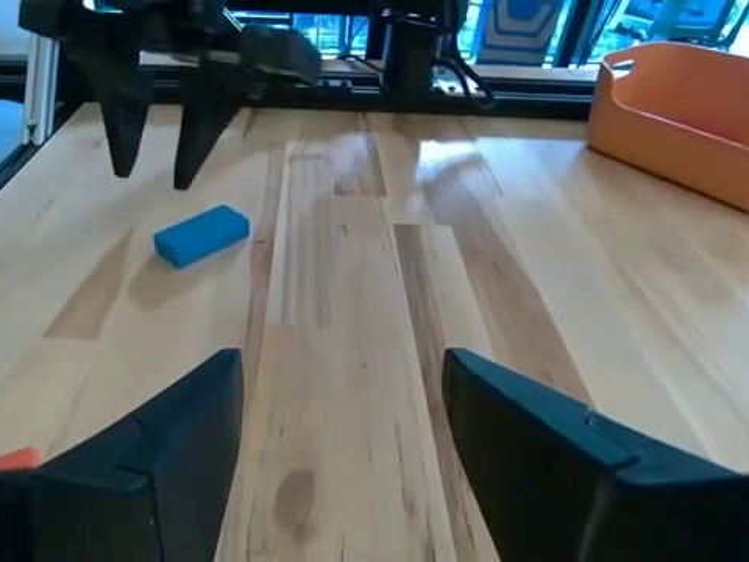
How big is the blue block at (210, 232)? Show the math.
True span ~ 6.6 cm
Endpoints: (158, 254), (246, 217)
Span in the image = sqrt((246 - 158)**2 + (254 - 217)**2) = 95 px
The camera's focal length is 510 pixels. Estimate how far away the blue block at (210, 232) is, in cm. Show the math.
Distance = focal length * true span / span in the image = 510 * 6.6 / 95 = 35.4 cm
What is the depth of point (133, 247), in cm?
35.2
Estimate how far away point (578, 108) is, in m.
0.547
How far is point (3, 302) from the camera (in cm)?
30.6
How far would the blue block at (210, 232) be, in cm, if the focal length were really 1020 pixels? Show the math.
Distance = focal length * true span / span in the image = 1020 * 6.6 / 95 = 70.9 cm
